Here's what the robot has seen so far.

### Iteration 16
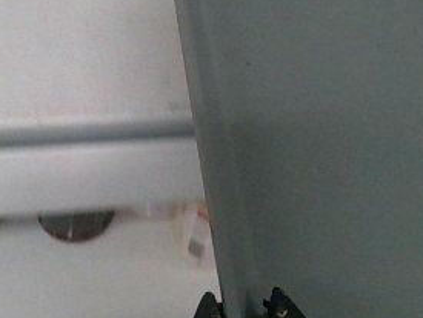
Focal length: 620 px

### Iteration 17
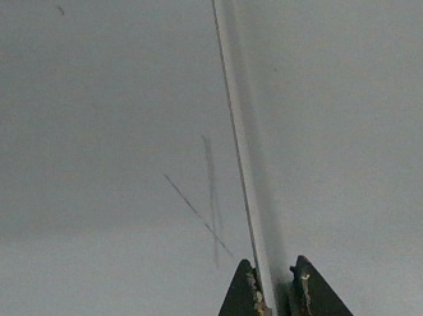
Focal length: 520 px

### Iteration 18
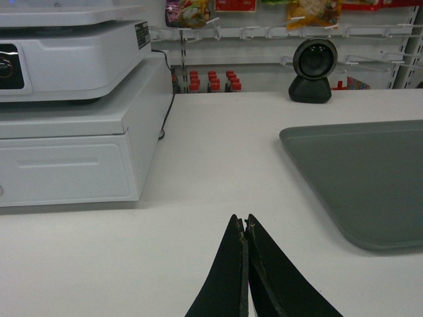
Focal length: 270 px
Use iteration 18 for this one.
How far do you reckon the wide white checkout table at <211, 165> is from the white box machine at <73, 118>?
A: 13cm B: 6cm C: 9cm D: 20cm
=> D
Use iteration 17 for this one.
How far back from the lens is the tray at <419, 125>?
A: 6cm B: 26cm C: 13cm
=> C
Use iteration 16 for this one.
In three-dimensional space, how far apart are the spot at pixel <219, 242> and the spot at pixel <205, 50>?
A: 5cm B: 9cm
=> A
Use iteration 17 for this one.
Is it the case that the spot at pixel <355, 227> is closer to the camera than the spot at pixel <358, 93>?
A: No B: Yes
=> B
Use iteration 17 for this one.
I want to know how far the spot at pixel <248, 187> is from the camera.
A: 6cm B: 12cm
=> B
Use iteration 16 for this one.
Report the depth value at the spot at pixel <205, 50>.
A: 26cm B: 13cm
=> B
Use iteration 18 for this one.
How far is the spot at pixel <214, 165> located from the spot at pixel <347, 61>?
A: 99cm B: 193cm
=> A
